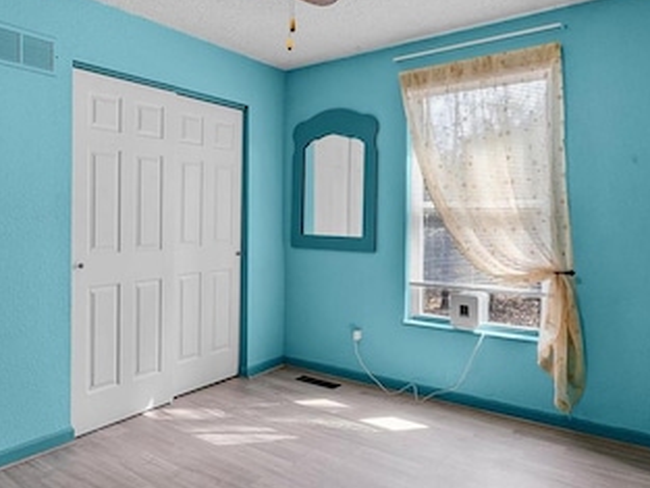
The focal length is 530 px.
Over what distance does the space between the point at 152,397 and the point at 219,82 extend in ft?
7.28

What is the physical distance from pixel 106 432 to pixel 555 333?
2.62 m

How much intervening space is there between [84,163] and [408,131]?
2199mm

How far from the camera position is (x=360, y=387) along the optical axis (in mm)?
4020

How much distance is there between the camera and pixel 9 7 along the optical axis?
7.78 ft

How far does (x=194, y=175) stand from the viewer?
3615mm

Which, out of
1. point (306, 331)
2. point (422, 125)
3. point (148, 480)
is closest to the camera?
point (148, 480)

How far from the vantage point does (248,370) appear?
410cm

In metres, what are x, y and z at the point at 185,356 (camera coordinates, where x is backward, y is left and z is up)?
(-3.63, 0.99, -0.77)

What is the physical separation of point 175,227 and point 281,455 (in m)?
1.59

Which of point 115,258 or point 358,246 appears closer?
point 115,258

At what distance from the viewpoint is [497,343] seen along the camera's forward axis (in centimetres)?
360

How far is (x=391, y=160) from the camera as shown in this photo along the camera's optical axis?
12.9ft

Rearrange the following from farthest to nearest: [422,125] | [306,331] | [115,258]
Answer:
[306,331] > [422,125] > [115,258]

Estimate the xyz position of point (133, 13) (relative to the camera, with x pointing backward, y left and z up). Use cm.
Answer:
(-299, 116, 140)

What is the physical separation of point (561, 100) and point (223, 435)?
2741mm

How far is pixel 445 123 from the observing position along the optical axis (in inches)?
143

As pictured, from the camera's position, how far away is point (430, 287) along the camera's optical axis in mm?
3893

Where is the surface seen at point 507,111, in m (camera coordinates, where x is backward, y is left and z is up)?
(-3.43, -1.08, 0.83)

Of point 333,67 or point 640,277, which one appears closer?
point 640,277

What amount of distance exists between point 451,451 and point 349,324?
4.38ft

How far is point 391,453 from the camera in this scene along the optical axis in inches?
116

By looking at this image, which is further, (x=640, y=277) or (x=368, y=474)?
(x=640, y=277)
